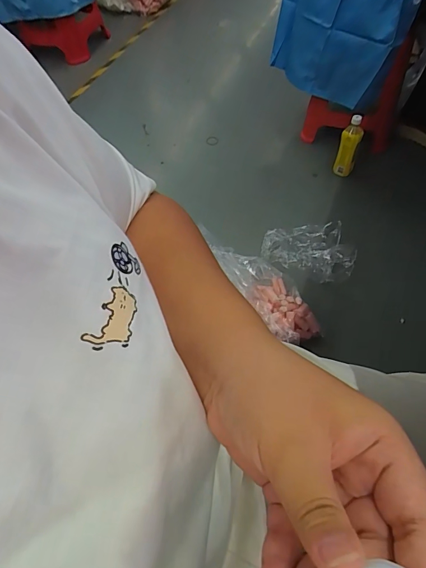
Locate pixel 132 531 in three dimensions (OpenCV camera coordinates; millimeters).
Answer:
(-39, 119, 176)

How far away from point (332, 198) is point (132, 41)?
1758 millimetres

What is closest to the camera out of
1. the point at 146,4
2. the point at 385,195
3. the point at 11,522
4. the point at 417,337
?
the point at 11,522

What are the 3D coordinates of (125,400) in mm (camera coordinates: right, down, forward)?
(-43, 58, 181)

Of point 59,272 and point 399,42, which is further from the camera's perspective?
point 399,42

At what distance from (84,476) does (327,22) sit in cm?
130.3

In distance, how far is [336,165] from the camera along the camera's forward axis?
130.6 centimetres

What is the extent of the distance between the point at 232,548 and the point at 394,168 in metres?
1.39

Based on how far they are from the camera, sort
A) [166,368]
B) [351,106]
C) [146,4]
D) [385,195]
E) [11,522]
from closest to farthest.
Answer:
[11,522] < [166,368] < [351,106] < [385,195] < [146,4]

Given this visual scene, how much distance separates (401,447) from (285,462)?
2.22 inches

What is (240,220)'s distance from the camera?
6.151 ft

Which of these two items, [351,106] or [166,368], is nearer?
[166,368]

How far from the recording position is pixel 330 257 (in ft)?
3.45

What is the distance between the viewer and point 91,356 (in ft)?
0.57

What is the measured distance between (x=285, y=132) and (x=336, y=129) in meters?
0.29

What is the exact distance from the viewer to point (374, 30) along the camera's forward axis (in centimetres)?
102.8

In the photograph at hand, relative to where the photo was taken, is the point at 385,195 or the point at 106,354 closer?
the point at 106,354

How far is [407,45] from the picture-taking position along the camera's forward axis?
3.546 ft

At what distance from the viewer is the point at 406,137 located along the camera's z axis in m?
1.39

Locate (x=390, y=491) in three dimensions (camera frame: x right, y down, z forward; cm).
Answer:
(8.0, 9.3, 16.5)

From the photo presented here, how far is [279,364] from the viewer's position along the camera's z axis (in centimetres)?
20.1

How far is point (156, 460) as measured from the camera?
188 millimetres

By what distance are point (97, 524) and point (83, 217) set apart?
5.69 inches
